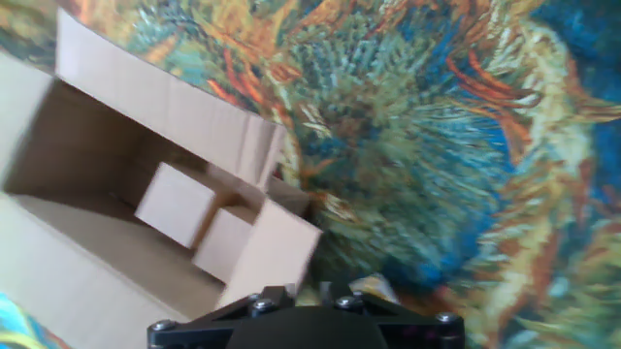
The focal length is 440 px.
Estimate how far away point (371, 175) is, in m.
0.44
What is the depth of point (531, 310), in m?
0.41
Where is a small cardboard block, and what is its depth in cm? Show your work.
Location: (184, 198)
Opposite edges: (152, 183), (211, 220)
Size in the image = √((211 - 152)² + (220 - 183)²) = 70 px
True size ≈ 6.6 cm
Distance = focal length · true size / size in the image = 440 · 6.6 / 70 = 41.5 cm
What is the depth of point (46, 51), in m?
0.51
